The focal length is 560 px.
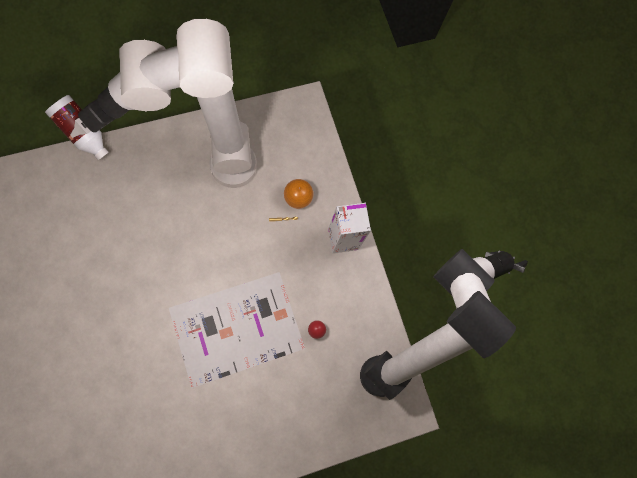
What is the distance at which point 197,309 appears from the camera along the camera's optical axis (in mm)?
1445

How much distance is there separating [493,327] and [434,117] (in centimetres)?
157.5

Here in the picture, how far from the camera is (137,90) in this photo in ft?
3.567

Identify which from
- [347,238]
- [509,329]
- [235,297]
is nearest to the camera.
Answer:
[509,329]

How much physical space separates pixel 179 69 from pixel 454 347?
0.700 metres

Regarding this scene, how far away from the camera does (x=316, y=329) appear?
4.631ft

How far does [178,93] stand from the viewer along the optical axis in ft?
7.465

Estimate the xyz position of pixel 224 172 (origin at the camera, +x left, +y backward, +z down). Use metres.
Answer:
(0.241, -1.445, -0.170)

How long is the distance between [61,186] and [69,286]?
0.272 meters

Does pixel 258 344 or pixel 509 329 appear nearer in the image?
pixel 509 329

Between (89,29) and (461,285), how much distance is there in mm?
2000

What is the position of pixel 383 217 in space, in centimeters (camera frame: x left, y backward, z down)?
(-25.5, -221.3, -8.4)

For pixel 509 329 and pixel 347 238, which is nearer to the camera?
pixel 509 329

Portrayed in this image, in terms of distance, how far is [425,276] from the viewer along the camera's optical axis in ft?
7.109

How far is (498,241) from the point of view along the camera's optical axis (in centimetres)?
222.8

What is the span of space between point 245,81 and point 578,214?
1459 mm

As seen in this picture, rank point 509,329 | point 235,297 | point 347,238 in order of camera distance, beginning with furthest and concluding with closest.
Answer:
point 235,297, point 347,238, point 509,329

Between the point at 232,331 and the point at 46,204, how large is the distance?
594 mm

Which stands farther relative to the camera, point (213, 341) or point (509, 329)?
point (213, 341)

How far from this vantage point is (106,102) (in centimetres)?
115.7

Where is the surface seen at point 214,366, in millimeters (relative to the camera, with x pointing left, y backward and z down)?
(260, -1413, 319)

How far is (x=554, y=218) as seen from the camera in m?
2.272

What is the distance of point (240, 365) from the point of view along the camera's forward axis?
141.9 centimetres
